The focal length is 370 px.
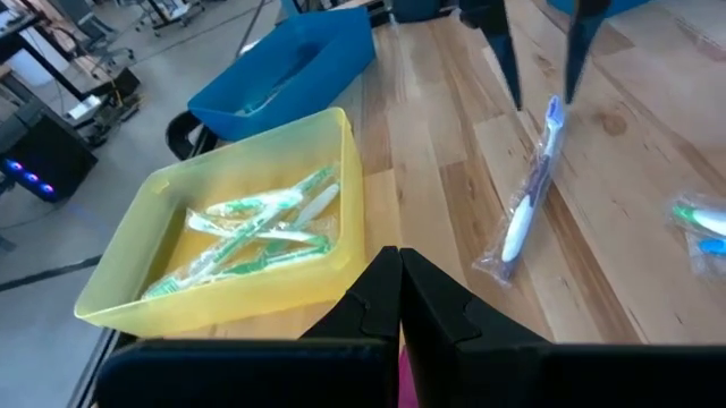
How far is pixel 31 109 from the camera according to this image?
2.861 m

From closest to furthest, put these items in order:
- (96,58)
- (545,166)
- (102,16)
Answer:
1. (545,166)
2. (96,58)
3. (102,16)

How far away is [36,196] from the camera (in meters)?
2.898

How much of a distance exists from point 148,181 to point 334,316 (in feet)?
1.436

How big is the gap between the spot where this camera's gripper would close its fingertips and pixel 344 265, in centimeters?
16.3

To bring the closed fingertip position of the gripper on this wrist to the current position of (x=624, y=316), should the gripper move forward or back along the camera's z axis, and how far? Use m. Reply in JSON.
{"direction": "forward", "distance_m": 0.107}

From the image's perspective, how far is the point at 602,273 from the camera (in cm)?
23.7

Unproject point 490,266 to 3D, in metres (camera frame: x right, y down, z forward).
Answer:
(0.092, 0.044, 0.269)

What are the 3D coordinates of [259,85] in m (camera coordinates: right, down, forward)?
(-0.178, -0.204, 0.614)

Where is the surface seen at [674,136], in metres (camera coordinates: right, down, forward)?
(0.242, -0.055, 0.284)

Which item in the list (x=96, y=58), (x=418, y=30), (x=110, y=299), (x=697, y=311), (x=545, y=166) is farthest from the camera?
(x=96, y=58)

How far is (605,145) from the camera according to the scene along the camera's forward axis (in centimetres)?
30.2

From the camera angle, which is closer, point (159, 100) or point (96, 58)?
point (159, 100)

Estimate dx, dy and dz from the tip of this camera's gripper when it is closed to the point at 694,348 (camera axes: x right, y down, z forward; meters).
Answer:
(0.022, -0.005, -0.074)

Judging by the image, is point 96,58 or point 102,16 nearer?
point 96,58

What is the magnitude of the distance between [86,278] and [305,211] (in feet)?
7.427

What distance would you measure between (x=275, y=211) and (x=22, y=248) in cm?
322.1

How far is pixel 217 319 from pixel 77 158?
138.36 inches

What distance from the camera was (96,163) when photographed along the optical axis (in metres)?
3.094

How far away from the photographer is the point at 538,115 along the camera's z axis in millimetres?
355

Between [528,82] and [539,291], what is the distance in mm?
249

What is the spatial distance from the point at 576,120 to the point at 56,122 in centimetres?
373.7

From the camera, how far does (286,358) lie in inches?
1.36

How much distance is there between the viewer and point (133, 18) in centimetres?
512.3

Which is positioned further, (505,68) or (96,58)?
(96,58)

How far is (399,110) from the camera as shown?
44.7cm

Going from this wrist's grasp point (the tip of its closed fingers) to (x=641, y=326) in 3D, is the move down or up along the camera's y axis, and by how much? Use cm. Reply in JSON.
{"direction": "down", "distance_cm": 5.0}
